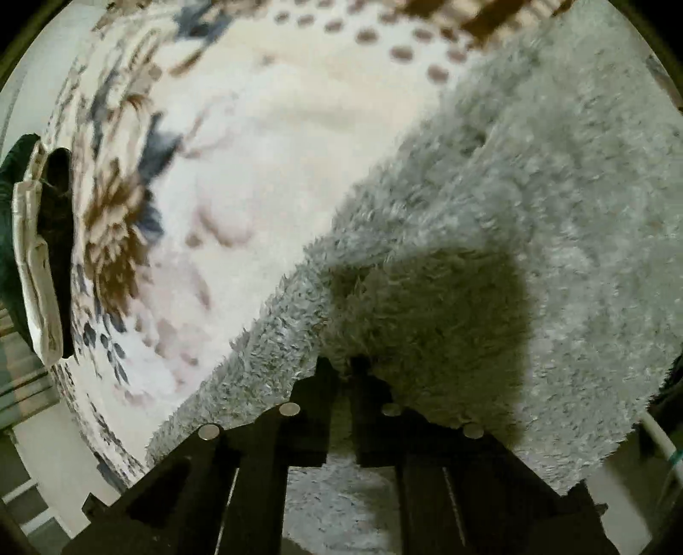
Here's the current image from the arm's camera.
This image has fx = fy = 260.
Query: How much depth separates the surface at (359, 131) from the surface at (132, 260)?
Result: 2.0 in more distance.
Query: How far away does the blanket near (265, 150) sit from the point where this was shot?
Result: Estimated at 4.7 in.
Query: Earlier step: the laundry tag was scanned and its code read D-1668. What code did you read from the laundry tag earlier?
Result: D-1668
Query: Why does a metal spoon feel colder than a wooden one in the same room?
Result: Metal conducts heat away from your hand faster than wood does.
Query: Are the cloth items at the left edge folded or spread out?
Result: They are folded and stacked together.
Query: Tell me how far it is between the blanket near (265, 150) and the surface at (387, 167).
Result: Best guess: 2.5 in.
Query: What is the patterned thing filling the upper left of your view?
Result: It is a cloth with a floral print, like a bedspread or blanket.
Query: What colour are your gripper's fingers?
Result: Black
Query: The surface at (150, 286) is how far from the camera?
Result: Somewhere near 6.2 in.
